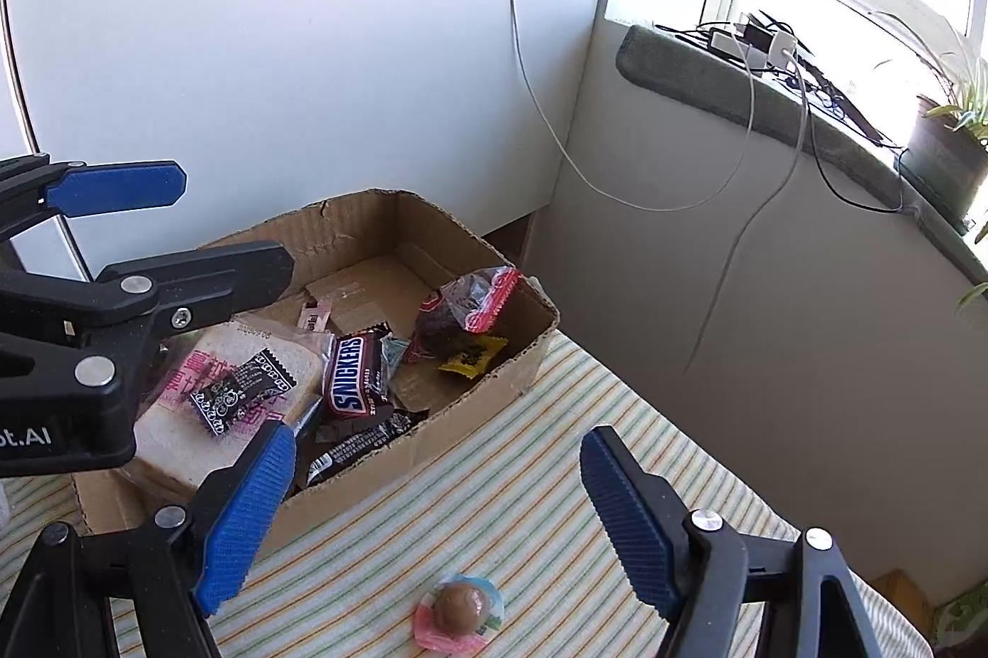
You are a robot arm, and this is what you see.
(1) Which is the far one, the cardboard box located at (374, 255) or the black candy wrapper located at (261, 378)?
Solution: the cardboard box
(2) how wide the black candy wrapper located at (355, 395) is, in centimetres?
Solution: 3.2 cm
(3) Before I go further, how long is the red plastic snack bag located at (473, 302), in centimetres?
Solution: 8.0 cm
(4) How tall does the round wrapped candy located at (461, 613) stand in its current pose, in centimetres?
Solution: 1.5 cm
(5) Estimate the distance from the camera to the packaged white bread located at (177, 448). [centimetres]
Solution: 17.7 cm
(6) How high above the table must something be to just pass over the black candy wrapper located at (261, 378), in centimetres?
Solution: 5.0 cm
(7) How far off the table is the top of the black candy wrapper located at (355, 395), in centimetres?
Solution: 4.6 cm
